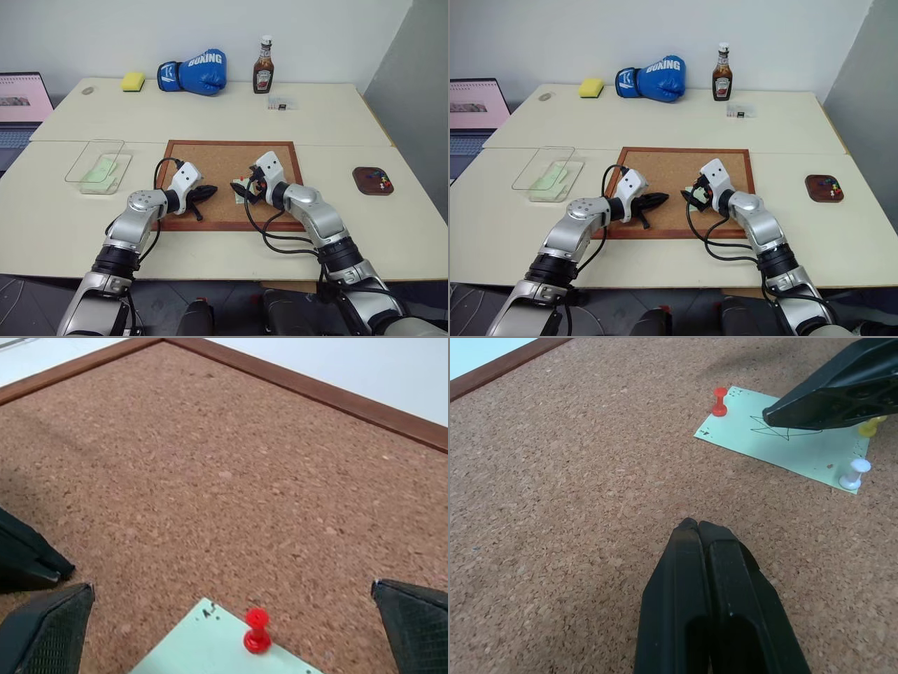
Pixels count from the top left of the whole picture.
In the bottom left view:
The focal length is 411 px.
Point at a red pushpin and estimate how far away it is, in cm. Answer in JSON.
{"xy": [258, 630], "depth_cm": 11.8}
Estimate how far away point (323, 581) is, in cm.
14.0
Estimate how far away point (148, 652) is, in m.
0.125
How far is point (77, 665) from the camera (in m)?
0.094
